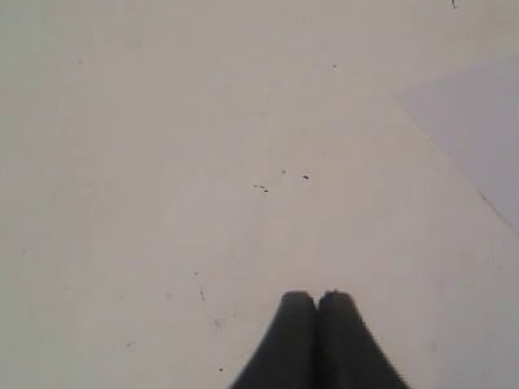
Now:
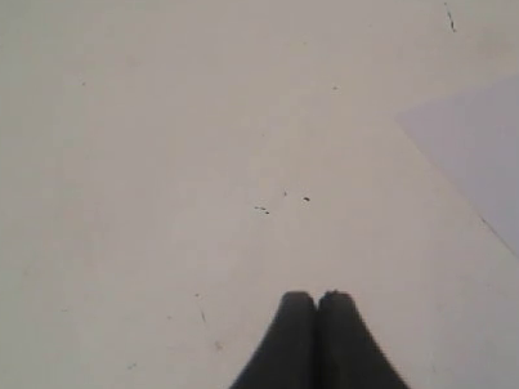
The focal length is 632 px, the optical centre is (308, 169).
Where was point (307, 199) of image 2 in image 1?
[306, 177]
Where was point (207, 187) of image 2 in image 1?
[206, 167]
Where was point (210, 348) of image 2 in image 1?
[209, 327]
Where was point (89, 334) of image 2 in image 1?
[88, 313]
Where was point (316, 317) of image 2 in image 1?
on the gripper
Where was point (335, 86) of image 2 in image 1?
[334, 65]
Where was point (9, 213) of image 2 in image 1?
[6, 193]
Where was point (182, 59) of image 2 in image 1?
[179, 39]
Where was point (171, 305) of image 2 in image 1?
[170, 285]
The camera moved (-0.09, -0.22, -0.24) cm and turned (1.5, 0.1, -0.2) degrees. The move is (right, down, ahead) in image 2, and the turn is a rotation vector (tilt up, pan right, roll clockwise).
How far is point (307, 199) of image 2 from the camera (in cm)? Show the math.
Match in image 1: (306, 177)
Lens distortion: small
Without the rotation = (306, 177) rotated by (-1.5, -0.1, 0.2) degrees = (305, 194)
Shift in y = 194 - 199 = -5 px, too small to triangulate
Estimated depth ≈ 33.0 cm
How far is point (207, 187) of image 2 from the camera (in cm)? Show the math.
Match in image 1: (206, 167)
Lens distortion: small
Without the rotation = (206, 167) rotated by (-1.5, -0.1, 0.2) degrees = (205, 183)
Shift in y = 183 - 187 = -4 px, too small to triangulate
Estimated depth ≈ 33.8 cm
